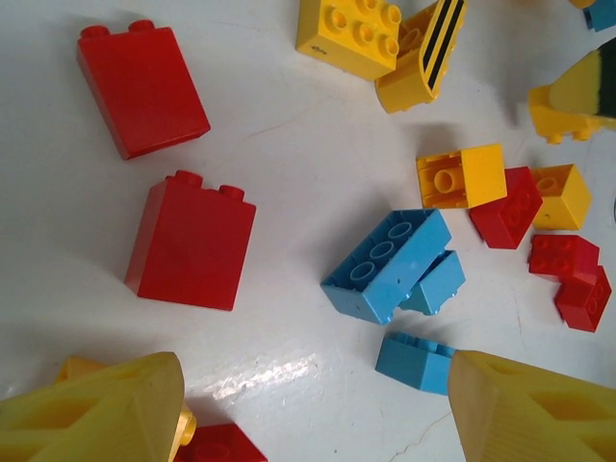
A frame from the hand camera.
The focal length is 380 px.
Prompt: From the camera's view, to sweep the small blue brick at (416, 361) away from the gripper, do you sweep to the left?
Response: No.

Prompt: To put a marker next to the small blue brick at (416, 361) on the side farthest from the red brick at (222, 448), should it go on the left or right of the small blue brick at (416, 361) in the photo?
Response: Right.

